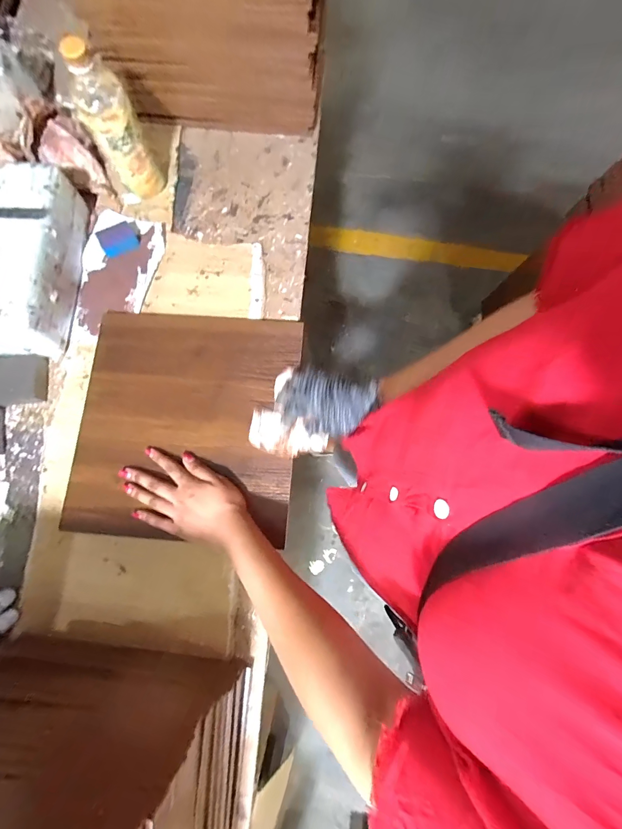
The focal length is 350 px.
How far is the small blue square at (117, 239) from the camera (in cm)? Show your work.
Edge pixels: (100, 246), (139, 231)
Actual span ≈ 6.8 cm
Span in the image = √((139 - 100)² + (246 - 231)²) = 42 px
Distance from the camera = focal length · actual span / span in the image = 350 · 6.8 / 42 = 56.7 cm
